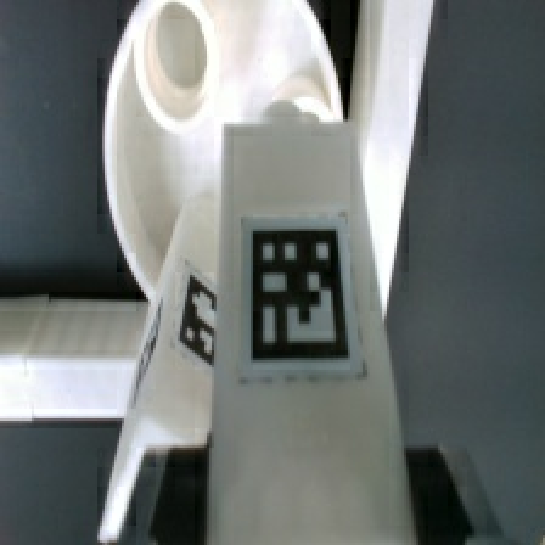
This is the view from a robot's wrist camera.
Prompt: Need the camera-distance difference: pixel (478, 83) minus pixel (288, 25).
(A) 4.4 centimetres
(B) 1.6 centimetres
(C) 0.9 centimetres
(D) 2.6 centimetres
Response: D

Prompt: In this picture, how far from the camera is pixel (295, 40)?
(A) 10.3 centimetres
(B) 6.1 centimetres
(C) 17.2 centimetres
Response: C

Prompt: I want to know how far pixel (521, 42) is from the camera.
(A) 19.4 centimetres
(B) 9.6 centimetres
(C) 4.8 centimetres
(D) 2.4 centimetres
Response: A

Prompt: How far into the scene is pixel (327, 35), counting from the camera?
(A) 9.6 centimetres
(B) 34.2 centimetres
(C) 18.1 centimetres
Response: C

Prompt: Work out which of pixel (431, 388) and pixel (47, 122) is closer to the camera.
(A) pixel (431, 388)
(B) pixel (47, 122)
Response: B

